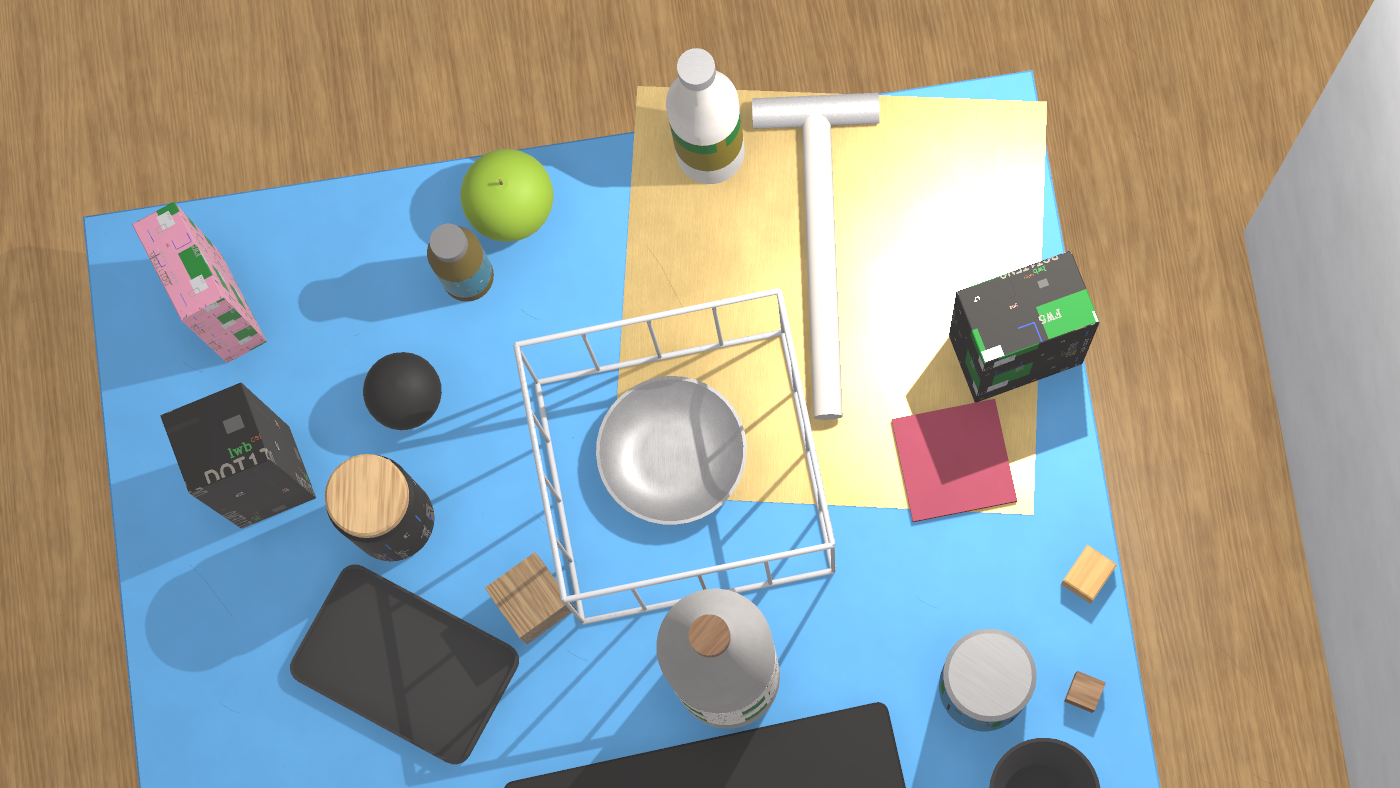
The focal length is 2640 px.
Q1. How far is the can at <987, 679> from where the picture was taken? Give it in m. Answer in JSON.
A1. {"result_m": 2.10}

Q2. How far is the box at <238, 456> from me, looking through this camera? Give it in m. Answer in JSON.
A2. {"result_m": 2.09}

Q3. Find the distance between the tile at <954, 460> and the camera. Give it in m. Answer in JSON.
A3. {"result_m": 2.24}

Q4. Is the block at <1084, 691> less than 1 m out from the lens? Answer in JSON.
A4. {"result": false}

Q5. Kindly provide the distance between the block at <1084, 691> and the box at <238, 456>. Give it in m. Answer in JSON.
A5. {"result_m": 0.71}

Q6. Depth to the surface at <710, 716>, please. Give it in m. Answer in JSON.
A6. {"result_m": 2.10}

Q7. camera to the surface at <985, 353> distance pls
Give it in m. Answer in JSON.
A7. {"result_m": 2.10}

Q8. Find the depth of the surface at <501, 584>. Give it in m. Answer in JSON.
A8. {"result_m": 2.20}

